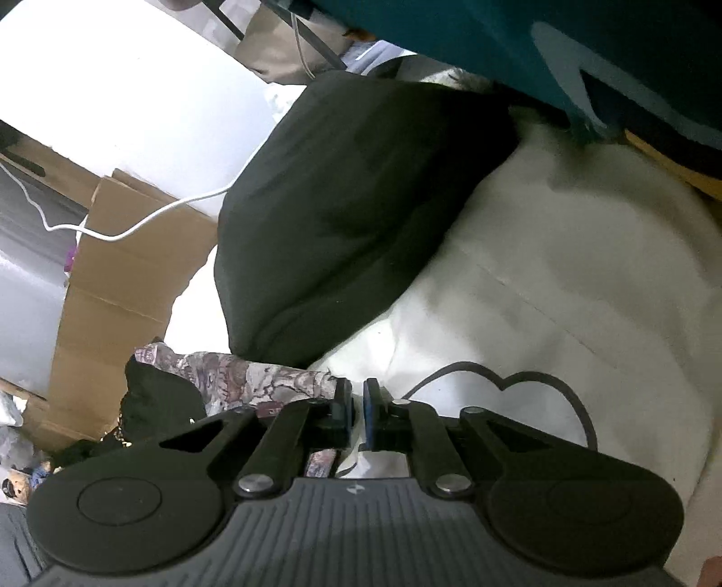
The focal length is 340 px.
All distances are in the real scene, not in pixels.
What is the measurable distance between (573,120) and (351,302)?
16.4 cm

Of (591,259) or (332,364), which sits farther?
(332,364)

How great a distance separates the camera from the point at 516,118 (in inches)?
6.58

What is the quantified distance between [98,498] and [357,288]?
167mm

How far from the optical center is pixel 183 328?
40.8 centimetres

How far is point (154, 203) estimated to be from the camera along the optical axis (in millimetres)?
394

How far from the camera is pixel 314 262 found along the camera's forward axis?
0.204 meters

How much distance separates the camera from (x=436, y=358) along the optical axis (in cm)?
15.7

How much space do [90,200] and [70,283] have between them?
337 millimetres

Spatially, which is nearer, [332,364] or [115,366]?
[332,364]

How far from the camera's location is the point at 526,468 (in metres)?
0.058

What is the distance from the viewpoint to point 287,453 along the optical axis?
0.068 m

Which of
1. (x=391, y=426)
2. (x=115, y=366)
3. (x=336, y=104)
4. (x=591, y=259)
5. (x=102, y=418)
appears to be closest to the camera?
(x=391, y=426)

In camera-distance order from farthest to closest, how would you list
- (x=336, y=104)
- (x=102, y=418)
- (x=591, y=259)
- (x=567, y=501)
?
(x=102, y=418), (x=336, y=104), (x=591, y=259), (x=567, y=501)

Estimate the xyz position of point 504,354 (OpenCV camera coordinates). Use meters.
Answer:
(0.062, 0.020, 0.132)

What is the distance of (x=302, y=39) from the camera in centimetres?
48.2

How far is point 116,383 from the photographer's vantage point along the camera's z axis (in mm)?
630

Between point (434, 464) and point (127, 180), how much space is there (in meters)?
0.486

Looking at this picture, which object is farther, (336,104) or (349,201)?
(336,104)

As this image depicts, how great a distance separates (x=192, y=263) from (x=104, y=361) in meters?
0.357

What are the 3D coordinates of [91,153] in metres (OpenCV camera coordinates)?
(-0.366, -0.211, 0.318)

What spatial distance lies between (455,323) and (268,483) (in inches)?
4.81

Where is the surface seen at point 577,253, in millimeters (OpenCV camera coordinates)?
(97, -23, 123)
